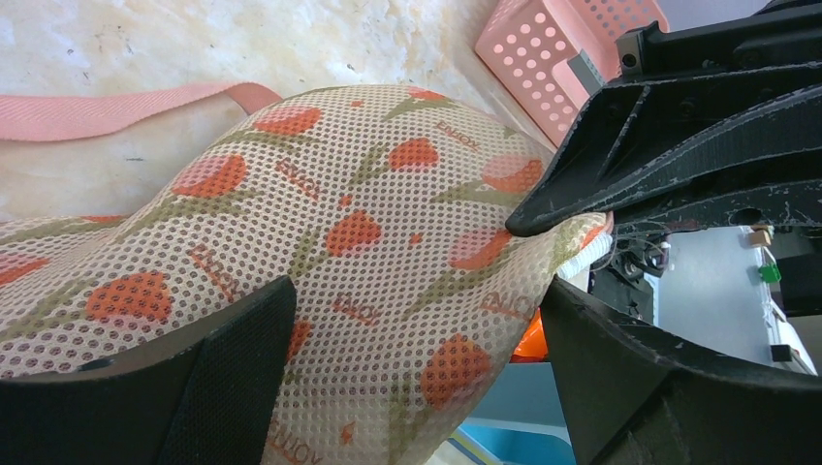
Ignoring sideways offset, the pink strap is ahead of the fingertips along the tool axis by 70 millimetres.
